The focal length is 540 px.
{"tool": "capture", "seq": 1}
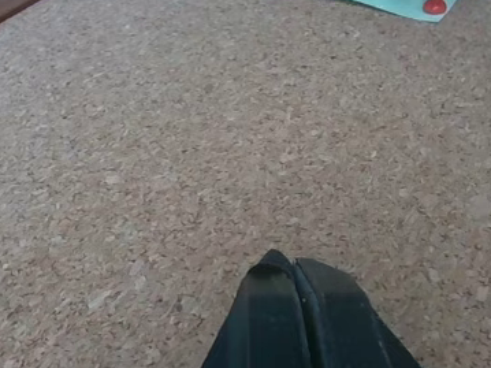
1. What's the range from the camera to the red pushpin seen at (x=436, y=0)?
Depth: 18.4 cm.
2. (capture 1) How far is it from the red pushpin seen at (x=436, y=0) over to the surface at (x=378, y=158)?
The distance is about 8.1 cm.
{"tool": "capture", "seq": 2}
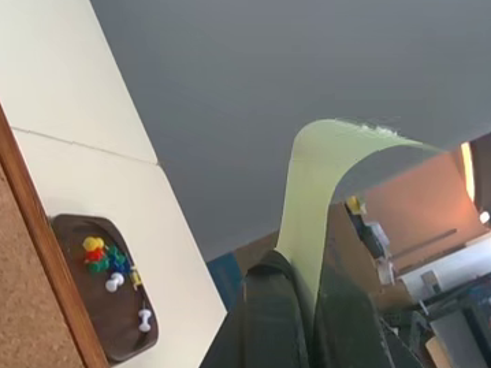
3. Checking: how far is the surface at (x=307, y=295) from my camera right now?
Looks like 8.0 cm.
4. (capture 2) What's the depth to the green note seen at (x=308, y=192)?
Close to 8.8 cm.
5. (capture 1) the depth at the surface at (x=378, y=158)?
It's 13.4 cm away.
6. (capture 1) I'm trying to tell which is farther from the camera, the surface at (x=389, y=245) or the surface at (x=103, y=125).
The surface at (x=103, y=125).
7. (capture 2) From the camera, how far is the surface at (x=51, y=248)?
Roughly 26.6 cm from the viewpoint.
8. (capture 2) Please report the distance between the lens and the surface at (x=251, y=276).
Looks like 8.4 cm.
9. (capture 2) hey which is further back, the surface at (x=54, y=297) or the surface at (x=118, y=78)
The surface at (x=118, y=78) is farther.
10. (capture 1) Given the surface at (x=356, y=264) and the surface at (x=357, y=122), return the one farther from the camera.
The surface at (x=357, y=122) is deeper.
